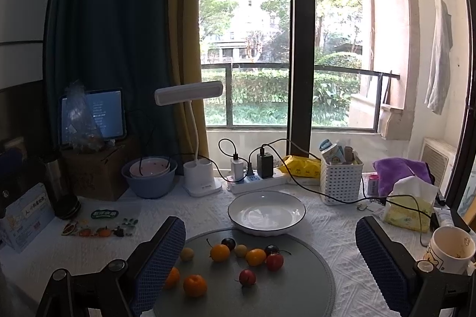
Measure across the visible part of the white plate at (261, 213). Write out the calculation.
Real span: about 17.5 cm
Edges: (228, 213), (305, 213)
Apparent span = 305 - 228 = 77 px
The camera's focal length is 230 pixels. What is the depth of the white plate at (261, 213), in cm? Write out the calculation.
Depth = focal length * real span / apparent span = 230 * 17.5 / 77 = 52.3 cm
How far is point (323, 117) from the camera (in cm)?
232.8
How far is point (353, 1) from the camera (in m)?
1.852
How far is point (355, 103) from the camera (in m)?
2.252
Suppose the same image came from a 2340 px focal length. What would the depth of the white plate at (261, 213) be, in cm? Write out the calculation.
Depth = focal length * real span / apparent span = 2340 * 17.5 / 77 = 531.8 cm
